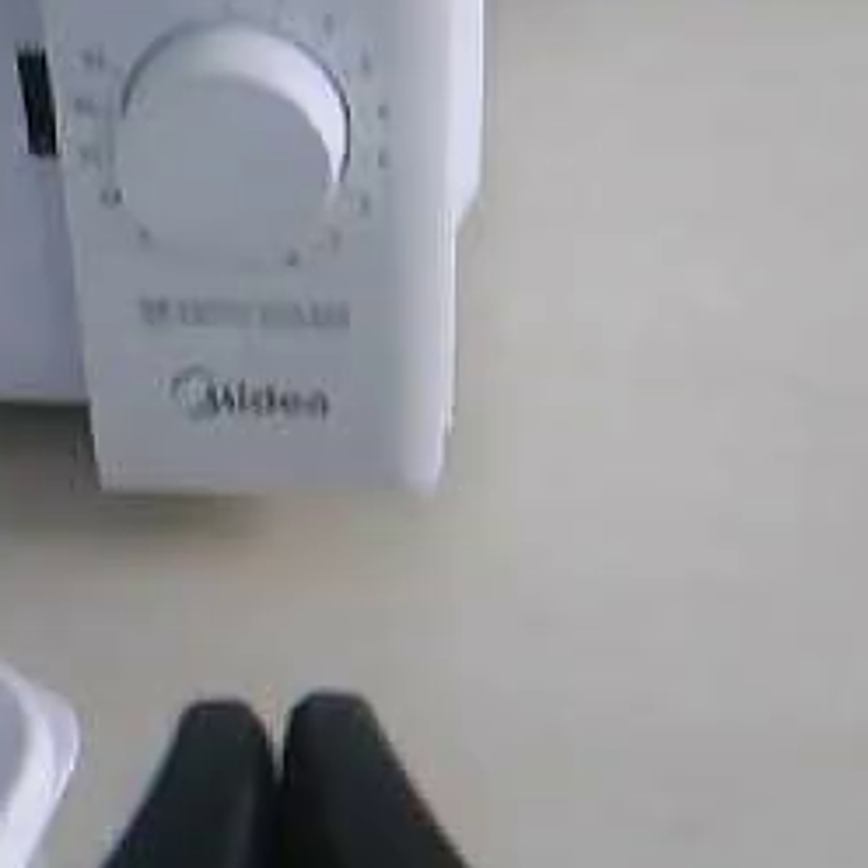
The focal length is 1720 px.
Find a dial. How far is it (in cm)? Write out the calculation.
Position in the image: (229, 134)
Opposite edges: (192, 261), (269, 32)
Apparent size = sqrt((269 - 192)^2 + (261 - 32)^2) = 242 px
Real size ≈ 5.0 cm
Depth = focal length * real size / apparent size = 1720 * 5.0 / 242 = 35.5 cm
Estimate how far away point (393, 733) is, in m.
0.362
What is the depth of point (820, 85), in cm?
60.1
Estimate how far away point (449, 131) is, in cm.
34.8
